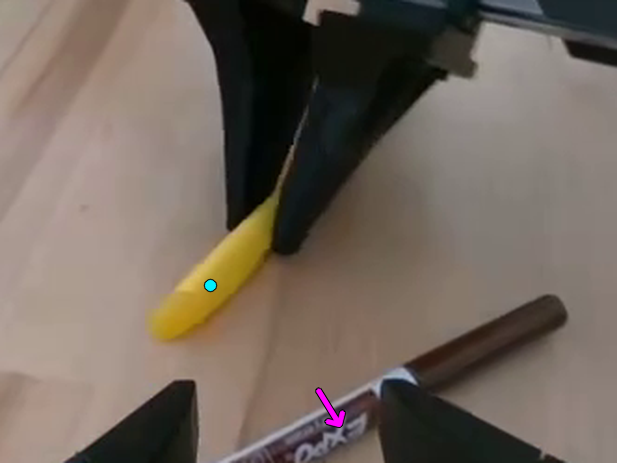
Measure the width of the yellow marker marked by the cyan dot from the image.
15 mm.

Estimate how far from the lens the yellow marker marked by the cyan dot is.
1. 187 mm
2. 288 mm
1.

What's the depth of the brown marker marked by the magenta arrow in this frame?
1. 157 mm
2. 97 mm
1.

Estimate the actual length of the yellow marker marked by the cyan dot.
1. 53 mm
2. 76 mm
1.

